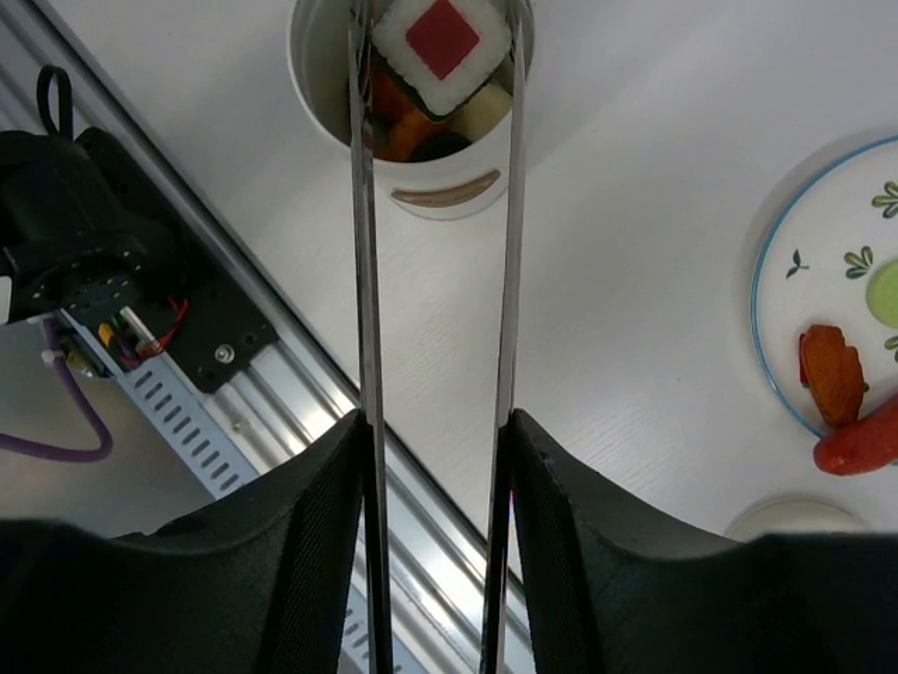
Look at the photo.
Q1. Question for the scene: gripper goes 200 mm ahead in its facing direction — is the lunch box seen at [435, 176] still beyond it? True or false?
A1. false

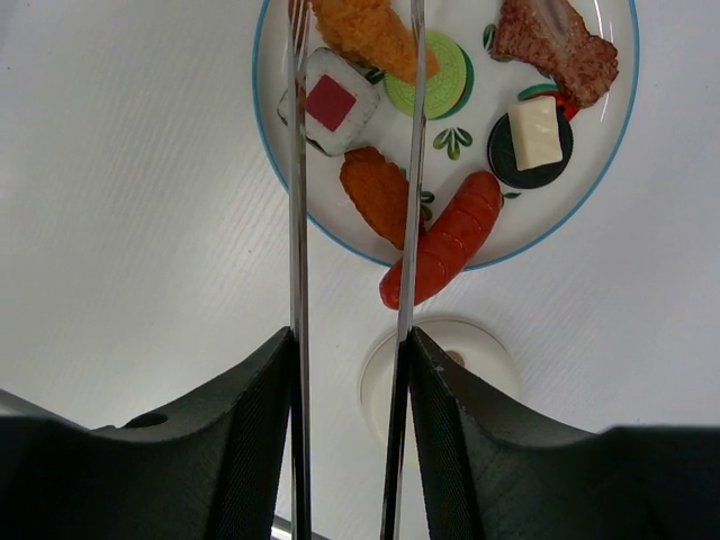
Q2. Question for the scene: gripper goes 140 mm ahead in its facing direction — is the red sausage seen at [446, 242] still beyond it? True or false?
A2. false

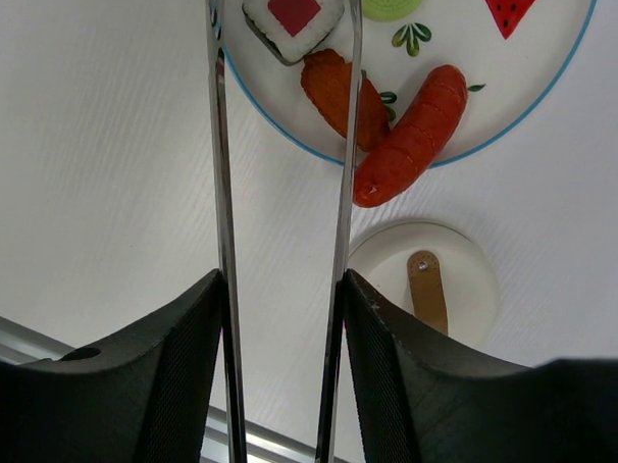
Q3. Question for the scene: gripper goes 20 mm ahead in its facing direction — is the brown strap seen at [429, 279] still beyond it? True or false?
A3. true

